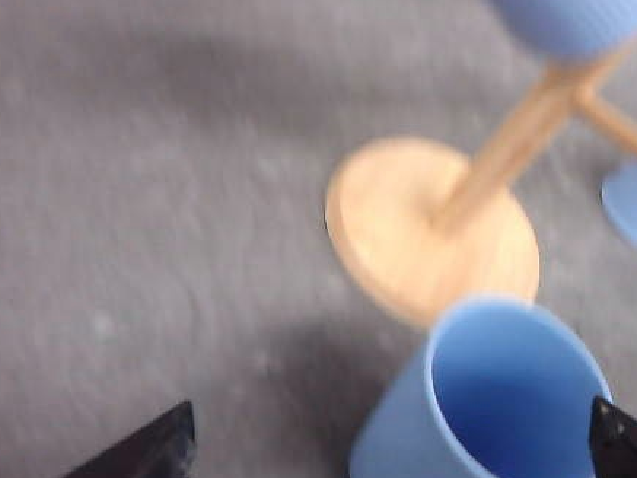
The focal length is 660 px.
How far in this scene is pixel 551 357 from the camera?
0.274 meters

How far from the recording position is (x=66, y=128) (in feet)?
1.257

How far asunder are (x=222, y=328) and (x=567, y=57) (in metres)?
0.206

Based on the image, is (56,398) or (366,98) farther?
(366,98)

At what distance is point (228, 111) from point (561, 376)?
0.267m

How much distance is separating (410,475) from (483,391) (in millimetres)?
68

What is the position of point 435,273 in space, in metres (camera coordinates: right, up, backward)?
(0.070, -0.021, -0.395)

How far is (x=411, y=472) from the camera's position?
0.252m

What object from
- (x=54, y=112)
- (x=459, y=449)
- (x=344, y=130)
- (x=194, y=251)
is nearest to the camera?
(x=459, y=449)

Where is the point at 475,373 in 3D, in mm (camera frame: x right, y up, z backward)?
(73, -63, -301)

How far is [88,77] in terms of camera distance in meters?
0.410

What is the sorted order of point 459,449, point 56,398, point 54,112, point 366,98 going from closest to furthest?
1. point 459,449
2. point 56,398
3. point 54,112
4. point 366,98

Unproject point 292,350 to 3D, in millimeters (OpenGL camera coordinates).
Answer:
(-14, -58, -347)

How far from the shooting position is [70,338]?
314 mm

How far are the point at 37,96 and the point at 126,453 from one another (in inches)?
12.91

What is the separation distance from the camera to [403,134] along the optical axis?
1.578 ft

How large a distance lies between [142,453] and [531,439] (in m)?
0.221

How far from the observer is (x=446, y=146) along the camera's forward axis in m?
0.490

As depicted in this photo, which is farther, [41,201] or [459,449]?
[41,201]

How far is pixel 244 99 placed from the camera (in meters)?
0.445

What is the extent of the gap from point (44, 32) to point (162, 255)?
16.6 centimetres

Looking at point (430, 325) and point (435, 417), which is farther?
point (430, 325)

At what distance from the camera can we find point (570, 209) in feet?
1.640
